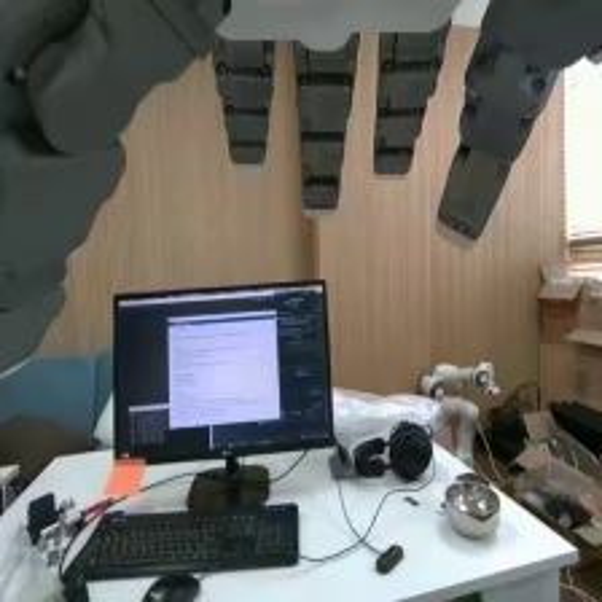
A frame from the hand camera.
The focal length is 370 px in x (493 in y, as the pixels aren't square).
Question: Which sits closer to the camera, the surface at (407, 474) or the surface at (503, 259), in this frame? Tell me briefly.
Answer: The surface at (407, 474), by the look of it.

Question: the depth at the surface at (404, 452)? Measure in cm. Round it. Answer in a sentence.
Answer: It's 97 centimeters away.

Question: Report the depth value at the surface at (565, 568). Measure in cm. Round it. Tell me briefly.
Answer: 186 centimeters or so.

